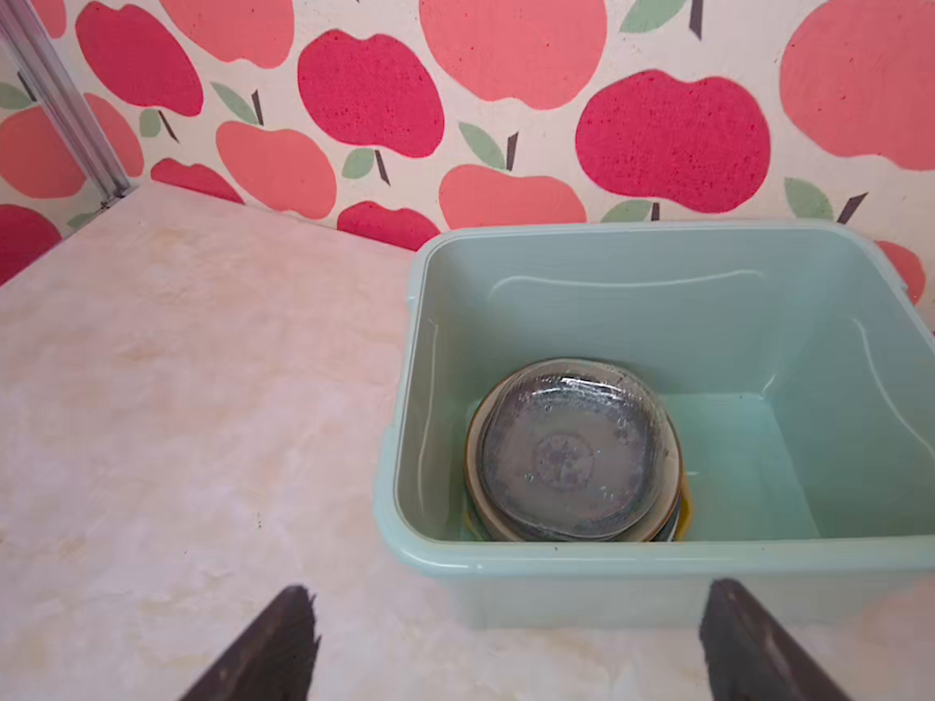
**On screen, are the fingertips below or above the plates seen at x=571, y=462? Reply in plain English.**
In the image, the fingertips are below the plates seen at x=571, y=462.

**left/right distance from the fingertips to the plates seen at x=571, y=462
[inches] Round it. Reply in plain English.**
In the left-right direction, the plates seen at x=571, y=462 are displaced from the claw by 2 inches right.

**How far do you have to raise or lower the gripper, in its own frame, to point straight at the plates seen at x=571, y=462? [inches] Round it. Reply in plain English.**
The up/down offset of the plates seen at x=571, y=462 from the tool axis, in the end effector's frame, is 9 inches down.

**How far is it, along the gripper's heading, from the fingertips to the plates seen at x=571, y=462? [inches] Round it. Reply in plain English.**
Along the gripper's pointing direction, the plates seen at x=571, y=462 lie ahead of the fingertips by 12 inches.

